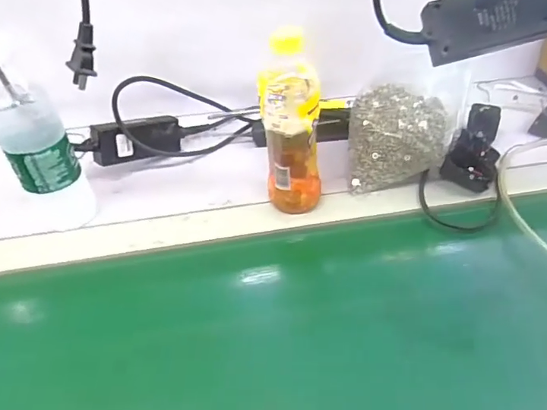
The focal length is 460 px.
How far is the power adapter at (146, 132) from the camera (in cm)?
63.8
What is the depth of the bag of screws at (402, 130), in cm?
60.7
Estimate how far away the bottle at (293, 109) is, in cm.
53.0
